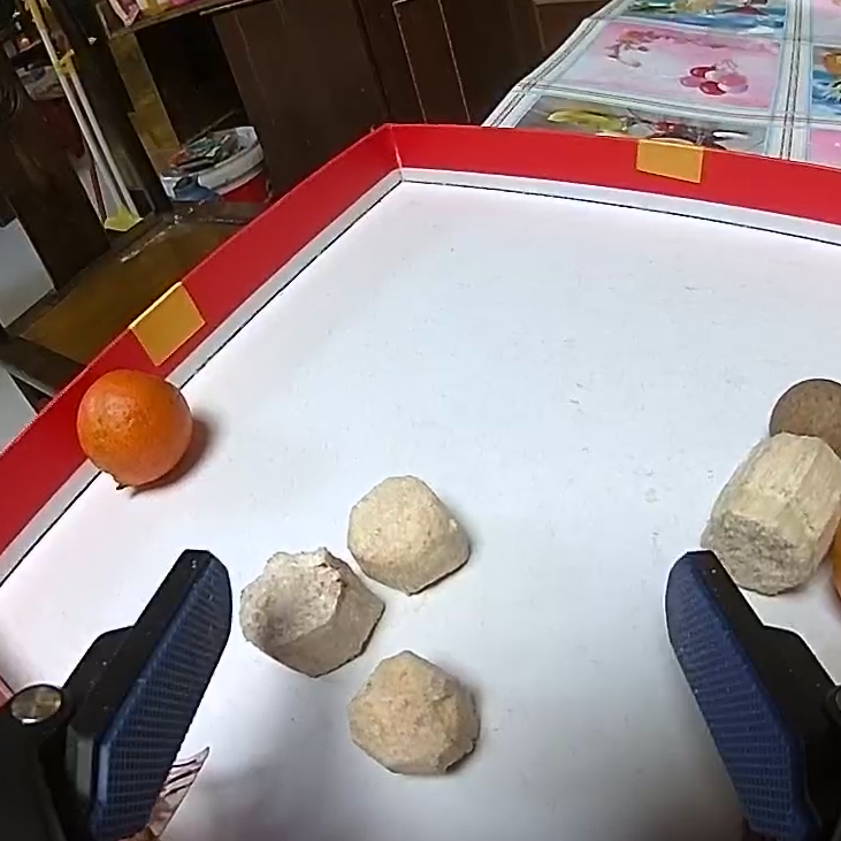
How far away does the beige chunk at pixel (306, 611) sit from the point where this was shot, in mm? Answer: 130
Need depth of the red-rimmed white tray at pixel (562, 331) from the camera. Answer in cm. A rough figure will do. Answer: 21
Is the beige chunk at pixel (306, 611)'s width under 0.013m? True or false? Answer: false
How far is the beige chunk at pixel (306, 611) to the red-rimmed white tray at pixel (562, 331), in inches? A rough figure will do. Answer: 5
